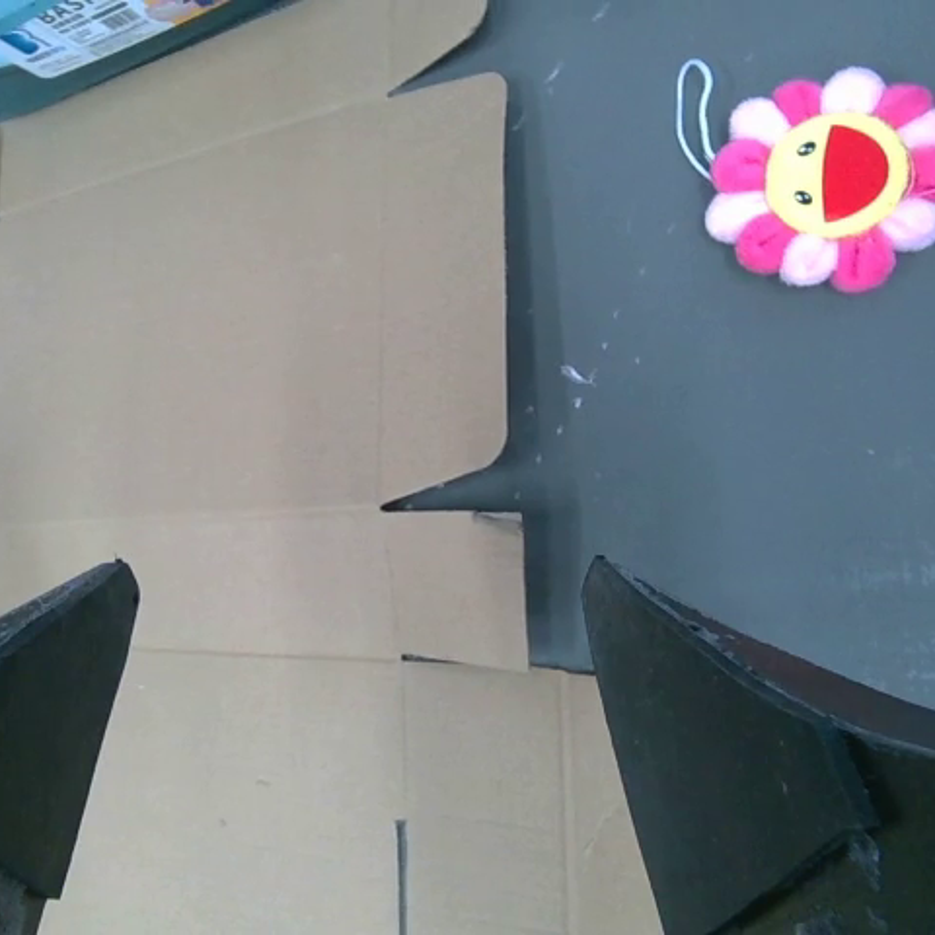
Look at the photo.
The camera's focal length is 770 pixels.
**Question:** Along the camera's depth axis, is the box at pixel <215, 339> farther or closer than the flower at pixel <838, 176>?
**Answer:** farther

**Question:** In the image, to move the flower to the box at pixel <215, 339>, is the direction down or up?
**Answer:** down

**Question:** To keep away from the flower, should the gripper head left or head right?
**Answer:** left

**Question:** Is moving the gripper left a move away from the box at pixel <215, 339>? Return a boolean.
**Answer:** false

